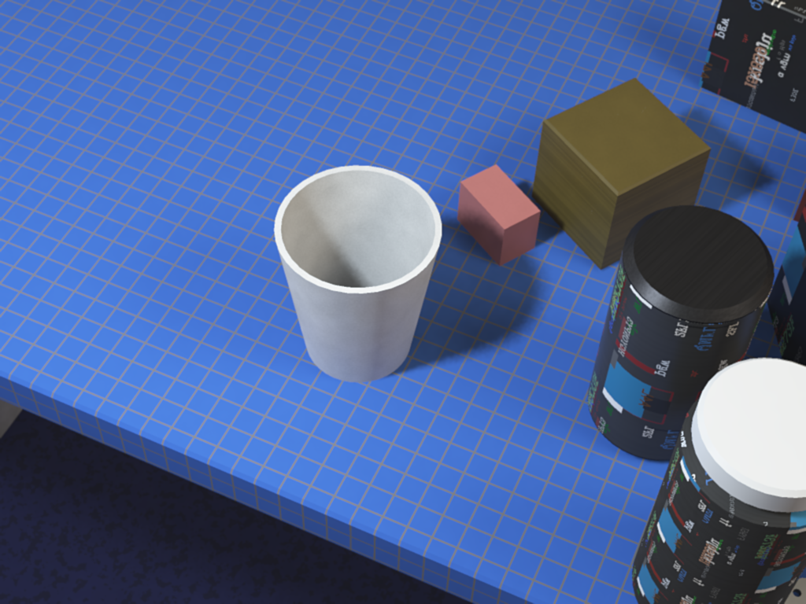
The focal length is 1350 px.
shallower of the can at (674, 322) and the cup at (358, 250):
The can
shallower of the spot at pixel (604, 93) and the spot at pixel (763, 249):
The spot at pixel (763, 249)
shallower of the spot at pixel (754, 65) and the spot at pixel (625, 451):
The spot at pixel (625, 451)
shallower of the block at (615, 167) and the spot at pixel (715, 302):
The spot at pixel (715, 302)
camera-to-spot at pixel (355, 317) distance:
63 cm
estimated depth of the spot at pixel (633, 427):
64 cm
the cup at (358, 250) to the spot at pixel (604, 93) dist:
16 cm
